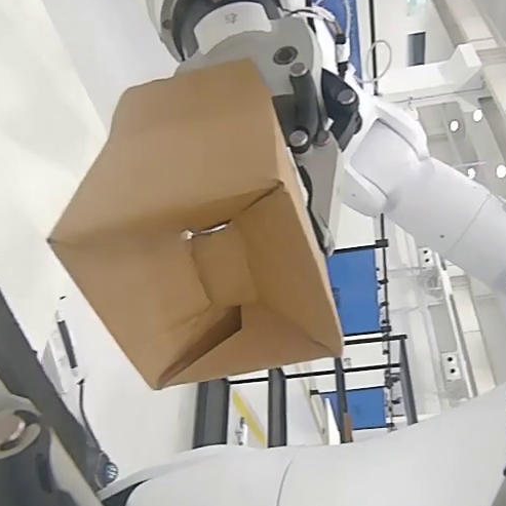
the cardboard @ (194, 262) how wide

8.2 cm

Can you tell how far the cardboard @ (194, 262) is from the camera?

18.7 cm

